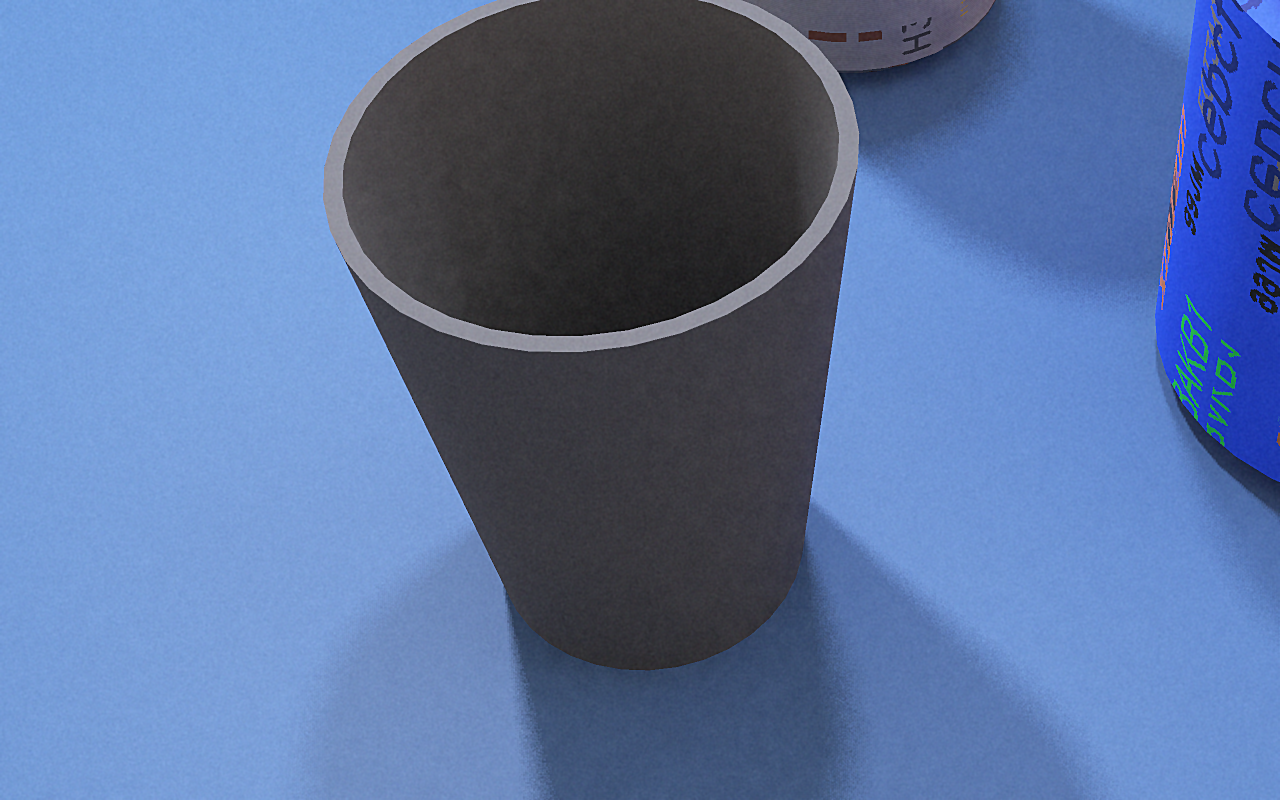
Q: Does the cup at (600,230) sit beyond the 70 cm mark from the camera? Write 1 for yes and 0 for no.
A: 0
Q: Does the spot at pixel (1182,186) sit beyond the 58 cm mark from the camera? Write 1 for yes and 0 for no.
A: 0
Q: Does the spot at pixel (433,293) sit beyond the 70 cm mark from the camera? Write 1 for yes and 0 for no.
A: 0
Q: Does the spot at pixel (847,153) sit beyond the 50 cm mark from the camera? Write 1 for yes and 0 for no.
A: 0
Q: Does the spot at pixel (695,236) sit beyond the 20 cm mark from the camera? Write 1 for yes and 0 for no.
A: 1
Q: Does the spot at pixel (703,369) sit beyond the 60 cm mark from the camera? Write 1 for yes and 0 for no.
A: 0
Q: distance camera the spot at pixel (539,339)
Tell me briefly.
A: Around 29.5 cm.
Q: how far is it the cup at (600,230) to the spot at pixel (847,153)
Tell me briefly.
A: Just about 7.4 cm.
